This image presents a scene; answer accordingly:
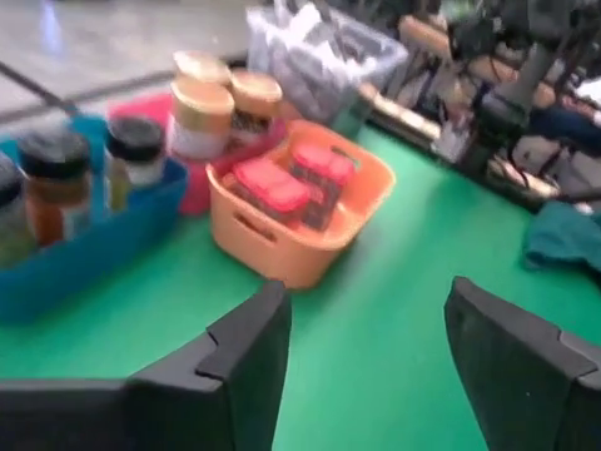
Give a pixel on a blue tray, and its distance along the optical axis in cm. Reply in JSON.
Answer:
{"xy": [51, 268], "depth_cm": 29.0}

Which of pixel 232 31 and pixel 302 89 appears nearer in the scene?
pixel 302 89

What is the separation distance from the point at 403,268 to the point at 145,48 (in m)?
2.98

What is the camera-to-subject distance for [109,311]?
33.0 centimetres

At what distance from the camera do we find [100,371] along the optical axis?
291 millimetres

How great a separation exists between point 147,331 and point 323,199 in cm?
22.2

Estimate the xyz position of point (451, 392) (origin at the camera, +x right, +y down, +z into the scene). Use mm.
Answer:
(139, 154, 361)

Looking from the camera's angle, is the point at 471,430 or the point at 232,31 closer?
the point at 471,430

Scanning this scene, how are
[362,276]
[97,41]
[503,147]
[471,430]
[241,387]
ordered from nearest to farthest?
[241,387] → [471,430] → [362,276] → [503,147] → [97,41]

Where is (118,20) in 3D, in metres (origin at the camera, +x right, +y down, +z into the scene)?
(-1.363, -1.540, 3.144)

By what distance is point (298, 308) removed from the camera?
15.23 inches

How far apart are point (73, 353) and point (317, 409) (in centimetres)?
18.2

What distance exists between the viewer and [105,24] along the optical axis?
9.856 feet

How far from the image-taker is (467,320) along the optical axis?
0.09m

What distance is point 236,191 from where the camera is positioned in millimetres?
384

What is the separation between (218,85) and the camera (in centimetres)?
43.9

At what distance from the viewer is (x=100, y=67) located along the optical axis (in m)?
2.48

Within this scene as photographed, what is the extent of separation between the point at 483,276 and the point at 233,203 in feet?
1.15
